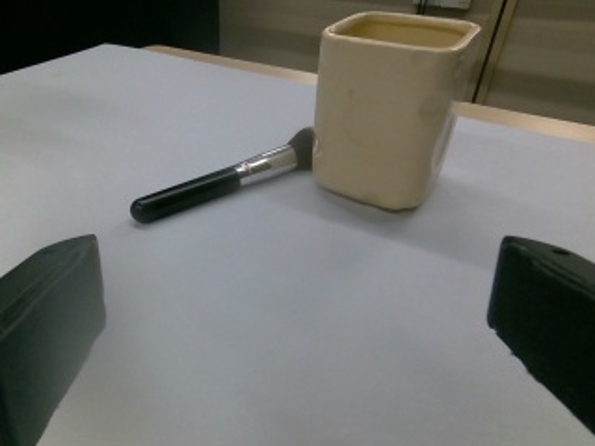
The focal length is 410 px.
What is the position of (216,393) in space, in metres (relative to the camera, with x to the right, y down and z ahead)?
(-0.036, 0.074, 0.174)

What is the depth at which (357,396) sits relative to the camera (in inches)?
6.95

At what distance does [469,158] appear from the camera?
1.143 feet

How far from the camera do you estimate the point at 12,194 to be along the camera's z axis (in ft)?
0.935

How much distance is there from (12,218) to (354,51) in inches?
9.86

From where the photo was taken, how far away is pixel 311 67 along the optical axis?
1.634 meters

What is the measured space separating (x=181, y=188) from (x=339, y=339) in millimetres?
147

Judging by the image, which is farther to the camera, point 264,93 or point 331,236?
point 264,93

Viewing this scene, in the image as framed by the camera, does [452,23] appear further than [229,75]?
No

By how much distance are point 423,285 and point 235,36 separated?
174.2cm

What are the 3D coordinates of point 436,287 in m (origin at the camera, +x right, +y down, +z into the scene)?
(0.075, 0.035, 0.230)

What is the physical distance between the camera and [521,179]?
326 mm

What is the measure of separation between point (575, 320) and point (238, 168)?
244mm

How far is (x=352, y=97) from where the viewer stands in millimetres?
245

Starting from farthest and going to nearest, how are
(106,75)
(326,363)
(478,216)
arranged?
(106,75) > (478,216) > (326,363)

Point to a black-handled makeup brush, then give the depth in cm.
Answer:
[216, 184], 28.3 cm

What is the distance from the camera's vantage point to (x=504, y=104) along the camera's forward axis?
1.424m

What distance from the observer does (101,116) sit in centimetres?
40.2
